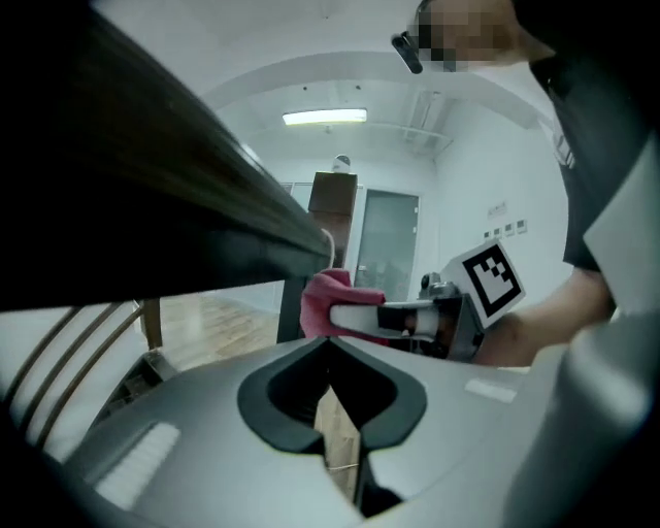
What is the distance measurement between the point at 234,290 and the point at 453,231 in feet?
11.199

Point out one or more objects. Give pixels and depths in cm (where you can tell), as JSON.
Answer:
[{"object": "cloth", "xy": [327, 298], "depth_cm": 14.6}, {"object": "rail", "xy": [156, 205]}]

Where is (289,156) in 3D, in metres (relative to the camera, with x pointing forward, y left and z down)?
(2.458, 0.679, -1.935)

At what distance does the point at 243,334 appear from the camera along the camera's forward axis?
4.844 ft

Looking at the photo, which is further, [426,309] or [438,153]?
[438,153]

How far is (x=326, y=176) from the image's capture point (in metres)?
0.445

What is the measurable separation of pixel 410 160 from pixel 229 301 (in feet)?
12.561

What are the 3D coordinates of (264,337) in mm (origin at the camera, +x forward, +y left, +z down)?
(1526, 674, 814)

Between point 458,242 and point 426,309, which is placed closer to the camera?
point 426,309

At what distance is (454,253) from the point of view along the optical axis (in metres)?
1.432

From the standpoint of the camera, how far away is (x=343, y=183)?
43.2 centimetres

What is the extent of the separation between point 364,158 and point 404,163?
0.662 metres

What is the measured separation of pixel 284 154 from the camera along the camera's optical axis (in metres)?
2.477

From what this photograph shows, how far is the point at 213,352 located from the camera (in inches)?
40.92

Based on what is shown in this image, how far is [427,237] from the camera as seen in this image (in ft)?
6.570

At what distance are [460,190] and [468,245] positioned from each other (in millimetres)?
703

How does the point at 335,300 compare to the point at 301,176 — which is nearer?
the point at 335,300

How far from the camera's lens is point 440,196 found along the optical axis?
72.66 inches
